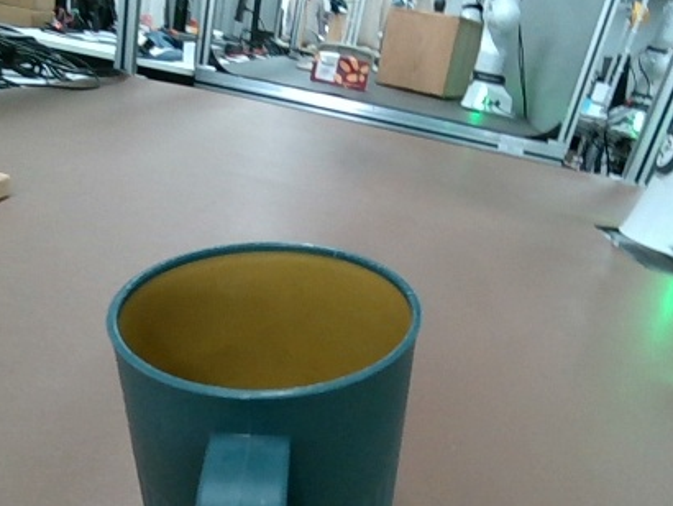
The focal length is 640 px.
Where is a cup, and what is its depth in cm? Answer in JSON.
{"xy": [266, 355], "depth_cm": 19.9}
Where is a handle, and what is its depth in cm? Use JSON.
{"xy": [240, 503], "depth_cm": 11.8}
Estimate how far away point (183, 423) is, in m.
0.138
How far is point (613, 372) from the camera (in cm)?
43.1
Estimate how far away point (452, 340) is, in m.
0.430
